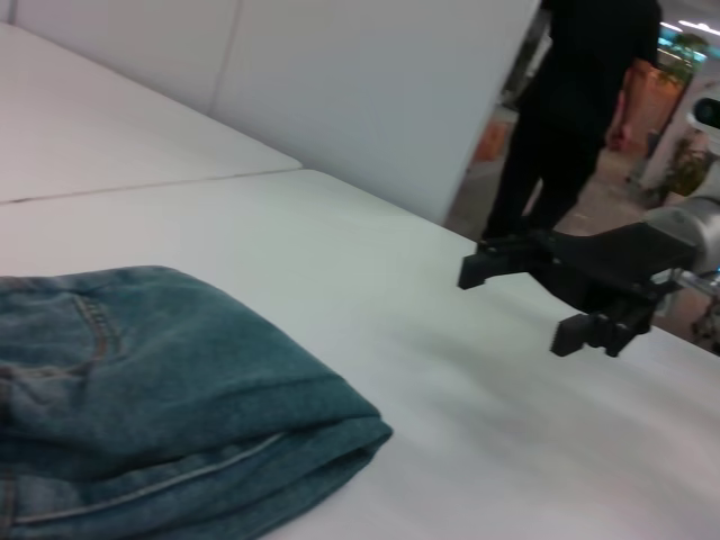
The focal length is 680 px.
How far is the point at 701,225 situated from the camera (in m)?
0.477

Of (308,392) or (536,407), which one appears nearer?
(308,392)

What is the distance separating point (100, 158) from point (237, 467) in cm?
48.0

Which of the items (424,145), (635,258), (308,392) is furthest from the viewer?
(424,145)

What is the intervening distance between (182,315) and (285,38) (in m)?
0.675

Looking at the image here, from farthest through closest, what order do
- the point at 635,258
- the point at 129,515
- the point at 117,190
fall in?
the point at 117,190 > the point at 635,258 > the point at 129,515

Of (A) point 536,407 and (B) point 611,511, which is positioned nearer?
(B) point 611,511

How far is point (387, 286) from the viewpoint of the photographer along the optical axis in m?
0.622

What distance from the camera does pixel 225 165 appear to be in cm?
80.8

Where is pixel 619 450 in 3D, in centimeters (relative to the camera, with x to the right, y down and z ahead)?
(18.5, 12.3, 47.9)

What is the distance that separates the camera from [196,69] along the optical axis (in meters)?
1.028

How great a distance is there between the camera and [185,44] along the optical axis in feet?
3.368

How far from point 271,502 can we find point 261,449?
0.023 m

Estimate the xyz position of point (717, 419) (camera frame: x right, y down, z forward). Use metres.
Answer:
(0.311, 0.125, 0.591)

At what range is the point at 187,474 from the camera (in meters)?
0.279

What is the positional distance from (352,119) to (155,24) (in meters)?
0.351

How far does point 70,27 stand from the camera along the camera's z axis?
3.610 feet

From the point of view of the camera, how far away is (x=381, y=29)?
2.947 ft

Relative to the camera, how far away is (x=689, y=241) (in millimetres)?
476

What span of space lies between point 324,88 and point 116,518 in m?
0.779

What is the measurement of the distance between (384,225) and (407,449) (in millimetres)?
435

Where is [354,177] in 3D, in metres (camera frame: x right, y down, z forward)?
(0.003, -0.135, 0.958)

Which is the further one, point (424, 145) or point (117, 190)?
point (424, 145)
